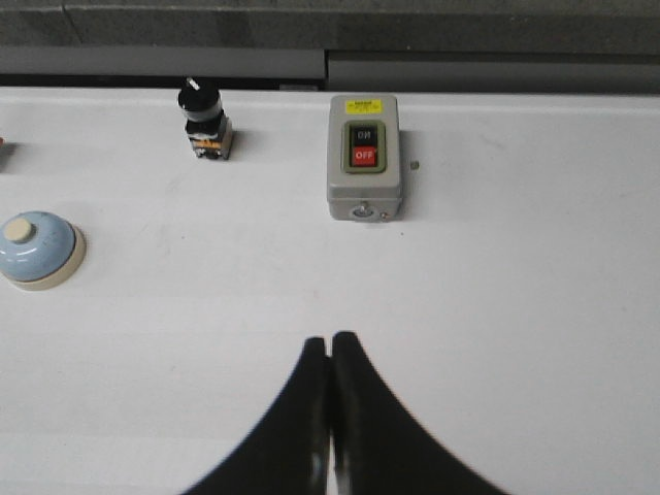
Tell me the distance between the camera and the black-knob switch at (x=203, y=119).
a. 23 centimetres b. 42 centimetres c. 75 centimetres
-> b
Please determine how far apart the black-knob switch at (x=203, y=119) and point (x=257, y=357) are.
a. 84 centimetres b. 41 centimetres c. 20 centimetres
-> c
State how much farther from the camera point (x=440, y=205) is than point (x=553, y=449).
a. 18 centimetres b. 6 centimetres c. 10 centimetres d. 32 centimetres
-> c
how far away is point (x=153, y=17) from the bell at (x=36, y=248)
a. 21 centimetres b. 40 centimetres
-> a
I need to know: is the bell at (x=36, y=248) over 30 centimetres from the camera?
a. Yes b. No
-> a
Determine the distance from point (x=591, y=159) to point (x=399, y=160).
a. 18 centimetres b. 40 centimetres
-> a
